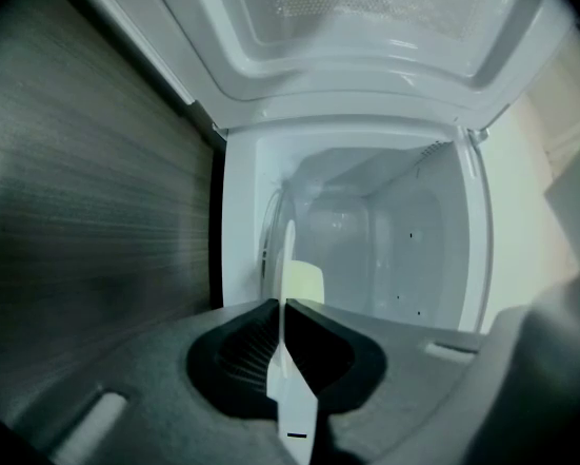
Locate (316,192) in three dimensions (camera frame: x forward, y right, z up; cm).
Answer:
(34.5, 5.9, 8.9)

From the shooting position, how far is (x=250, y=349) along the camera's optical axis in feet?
0.239

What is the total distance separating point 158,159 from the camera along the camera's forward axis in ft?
0.239

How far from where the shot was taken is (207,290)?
121 millimetres

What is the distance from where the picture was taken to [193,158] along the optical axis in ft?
0.336

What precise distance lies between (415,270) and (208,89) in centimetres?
30.9

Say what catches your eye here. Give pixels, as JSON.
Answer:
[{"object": "plate", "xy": [286, 264]}]

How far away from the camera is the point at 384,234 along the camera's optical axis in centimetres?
30.5

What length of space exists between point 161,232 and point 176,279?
0.034m

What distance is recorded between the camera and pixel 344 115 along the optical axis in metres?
0.097

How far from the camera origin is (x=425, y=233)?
0.173 meters

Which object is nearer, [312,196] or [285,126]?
[285,126]

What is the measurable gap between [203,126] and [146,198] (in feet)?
0.242

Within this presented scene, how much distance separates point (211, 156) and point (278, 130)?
2.52 inches

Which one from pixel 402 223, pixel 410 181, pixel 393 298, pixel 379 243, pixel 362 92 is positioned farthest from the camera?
pixel 379 243

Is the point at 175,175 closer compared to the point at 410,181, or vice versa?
the point at 175,175

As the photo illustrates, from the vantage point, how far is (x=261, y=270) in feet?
0.400

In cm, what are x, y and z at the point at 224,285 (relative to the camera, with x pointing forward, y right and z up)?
(11.6, -5.1, -4.2)
